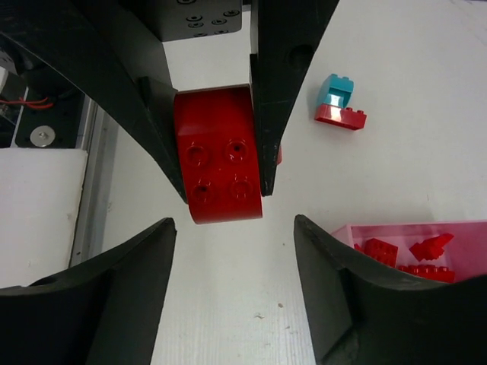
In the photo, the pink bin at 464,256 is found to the right of the gripper.
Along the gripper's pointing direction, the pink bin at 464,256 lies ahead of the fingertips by 8 cm.
